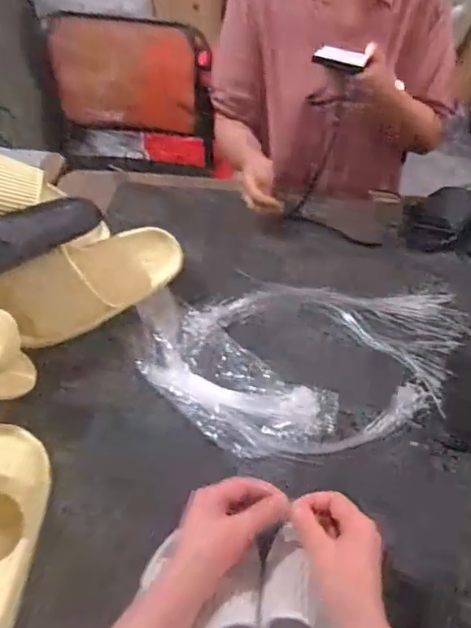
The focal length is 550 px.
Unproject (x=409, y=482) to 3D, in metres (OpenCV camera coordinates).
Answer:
(0.206, 0.199, 0.597)

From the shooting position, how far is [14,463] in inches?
22.39

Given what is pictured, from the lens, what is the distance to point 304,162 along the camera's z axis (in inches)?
44.12

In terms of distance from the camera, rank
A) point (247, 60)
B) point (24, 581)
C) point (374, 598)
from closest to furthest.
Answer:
point (374, 598) → point (24, 581) → point (247, 60)

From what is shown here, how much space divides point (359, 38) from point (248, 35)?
207 mm

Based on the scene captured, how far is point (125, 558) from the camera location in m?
0.569

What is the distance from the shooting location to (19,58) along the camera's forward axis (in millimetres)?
2364

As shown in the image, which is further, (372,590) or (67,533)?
(67,533)

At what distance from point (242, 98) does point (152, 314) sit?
21.59 inches

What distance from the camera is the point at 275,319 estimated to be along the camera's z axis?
80.3 cm

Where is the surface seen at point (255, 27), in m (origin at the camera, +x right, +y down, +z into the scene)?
(0.052, -0.513, 1.056)

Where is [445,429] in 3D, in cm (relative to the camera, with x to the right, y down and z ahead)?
(26.6, 14.7, 64.1)

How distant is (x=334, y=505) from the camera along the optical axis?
0.485 meters

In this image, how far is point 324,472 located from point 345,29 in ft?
2.694

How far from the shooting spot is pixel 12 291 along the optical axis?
2.494 ft

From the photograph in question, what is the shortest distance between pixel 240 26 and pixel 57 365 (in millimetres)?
713

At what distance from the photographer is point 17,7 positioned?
2.346 metres

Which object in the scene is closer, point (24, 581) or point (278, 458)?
point (24, 581)

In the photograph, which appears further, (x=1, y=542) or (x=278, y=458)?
(x=278, y=458)

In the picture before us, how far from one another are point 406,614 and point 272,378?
32.9cm

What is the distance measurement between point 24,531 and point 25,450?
0.087m

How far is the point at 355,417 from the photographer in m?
0.656

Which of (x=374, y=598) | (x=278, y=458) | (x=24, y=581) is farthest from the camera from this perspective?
(x=278, y=458)
